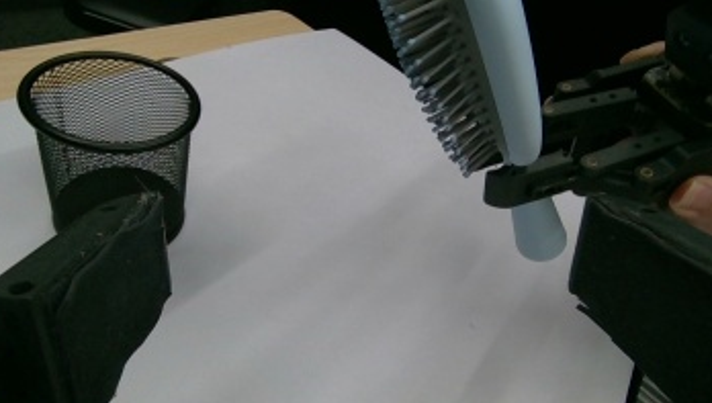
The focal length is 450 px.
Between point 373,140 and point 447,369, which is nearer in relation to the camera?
point 447,369

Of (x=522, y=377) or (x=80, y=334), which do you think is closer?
(x=80, y=334)

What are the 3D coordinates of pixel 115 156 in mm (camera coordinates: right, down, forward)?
(-121, -23, 220)

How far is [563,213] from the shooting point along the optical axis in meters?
0.491

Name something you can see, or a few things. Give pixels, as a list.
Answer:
- mesh cup (107, 127)

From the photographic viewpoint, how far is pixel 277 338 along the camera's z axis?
27.7 centimetres

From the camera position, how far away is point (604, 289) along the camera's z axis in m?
0.088

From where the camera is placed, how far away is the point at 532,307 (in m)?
0.375

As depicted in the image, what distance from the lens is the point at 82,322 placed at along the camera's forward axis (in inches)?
2.54

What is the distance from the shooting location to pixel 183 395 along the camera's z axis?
23.5 cm

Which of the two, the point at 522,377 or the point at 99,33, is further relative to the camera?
the point at 99,33

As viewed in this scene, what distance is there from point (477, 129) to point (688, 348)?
122 millimetres

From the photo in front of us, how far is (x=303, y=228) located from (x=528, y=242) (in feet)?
0.548

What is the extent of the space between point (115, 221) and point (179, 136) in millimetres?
170

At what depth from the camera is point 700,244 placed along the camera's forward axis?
7.3 cm

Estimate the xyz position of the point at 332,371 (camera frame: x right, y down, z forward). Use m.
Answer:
(-0.015, 0.106, 0.275)

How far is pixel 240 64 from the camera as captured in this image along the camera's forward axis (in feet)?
1.588

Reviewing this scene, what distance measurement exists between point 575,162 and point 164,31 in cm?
48.0
